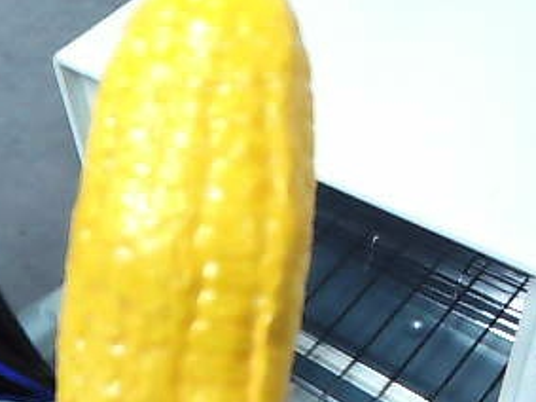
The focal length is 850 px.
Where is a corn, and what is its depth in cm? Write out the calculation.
Pixel: (192, 222)
Edges: (58, 341), (291, 354)
Size in the image = √((291 - 58)² + (354 - 341)²) = 233 px
Real size ≈ 3.2 cm
Depth = focal length × real size / size in the image = 850 × 3.2 / 233 = 11.7 cm
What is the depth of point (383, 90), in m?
0.427
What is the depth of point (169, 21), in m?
0.109
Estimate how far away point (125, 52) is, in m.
0.113
